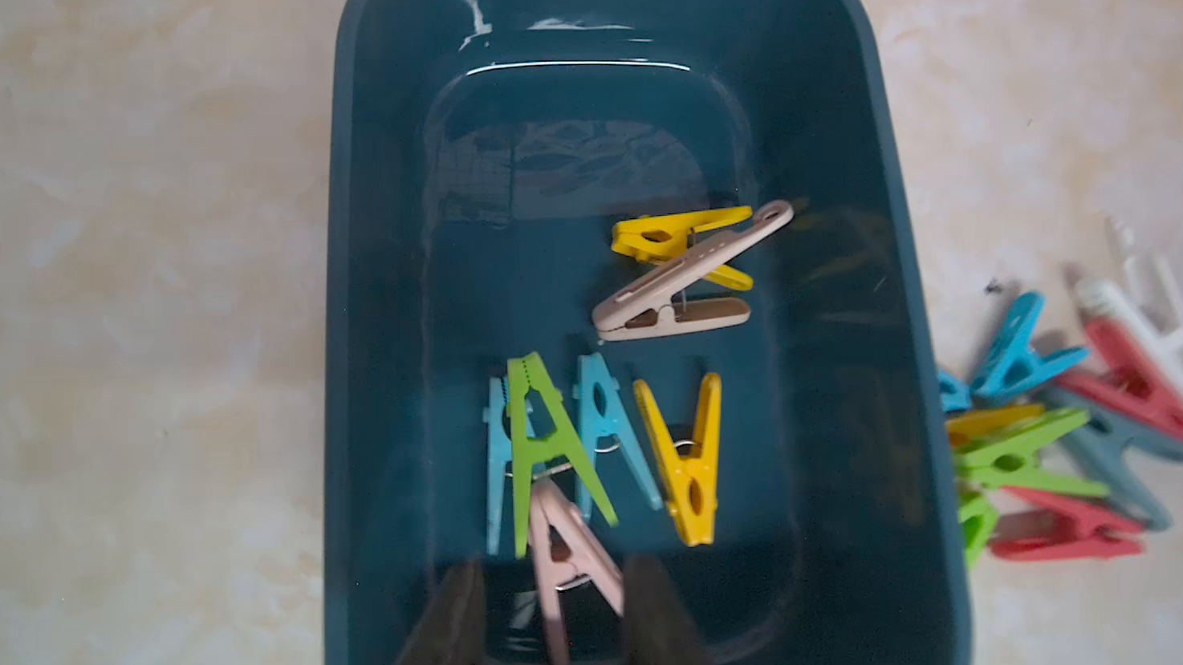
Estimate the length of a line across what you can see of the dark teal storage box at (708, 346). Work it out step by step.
Real size ≈ 16.3 cm
Endpoints: (327, 346), (929, 346)
Apparent size = 929 - 327 = 602 px
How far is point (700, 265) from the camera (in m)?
0.192
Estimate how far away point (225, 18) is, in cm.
21.6
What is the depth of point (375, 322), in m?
0.154
